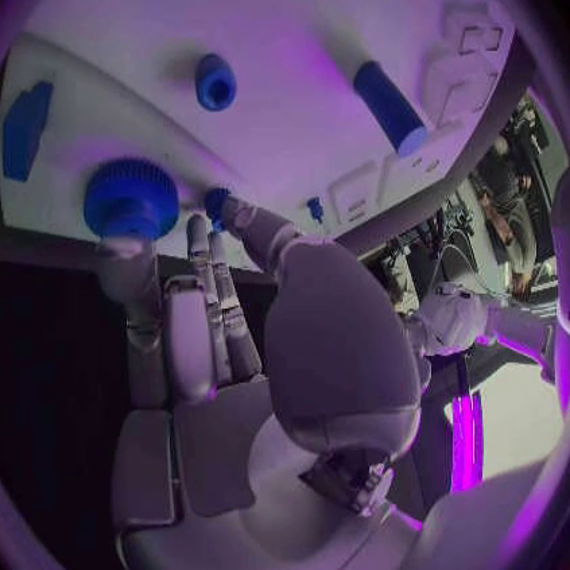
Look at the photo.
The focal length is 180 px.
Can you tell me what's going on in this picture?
A robotic hand is reaching toward several parts on a pale work surface, with other equipment in the background.

Given pixel x=326, y=128 and pixel x=135, y=198, return the one closer to the camera. Return JSON.
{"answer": "pixel x=135, y=198"}

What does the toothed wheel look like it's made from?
Plastic, by the look of it

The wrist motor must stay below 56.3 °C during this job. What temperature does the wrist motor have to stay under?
The wrist motor must stay below 56.3 °C.

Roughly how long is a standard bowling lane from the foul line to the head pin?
It is about 18.3 metres, or 60 feet, long.

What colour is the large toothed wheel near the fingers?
Blue

